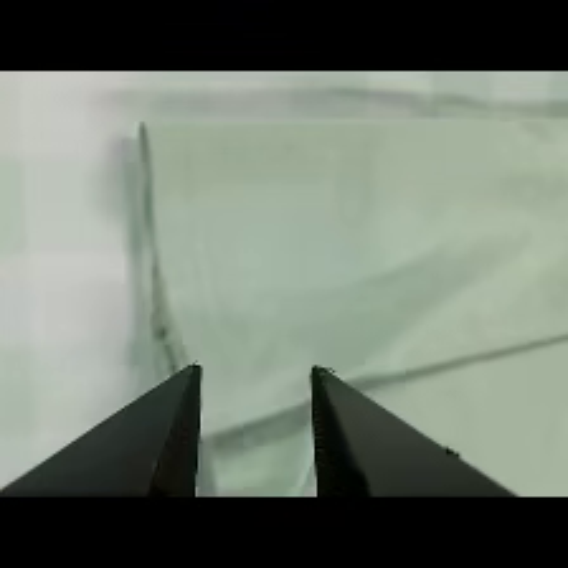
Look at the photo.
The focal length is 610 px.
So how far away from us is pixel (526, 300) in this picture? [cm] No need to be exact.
I'd estimate 35 cm.

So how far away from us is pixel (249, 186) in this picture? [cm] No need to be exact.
I'd estimate 28 cm.

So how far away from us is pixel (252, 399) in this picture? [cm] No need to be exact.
I'd estimate 29 cm.

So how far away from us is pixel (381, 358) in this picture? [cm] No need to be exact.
I'd estimate 32 cm.

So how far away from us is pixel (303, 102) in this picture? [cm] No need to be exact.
I'd estimate 28 cm.

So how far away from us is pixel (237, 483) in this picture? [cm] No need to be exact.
I'd estimate 29 cm.

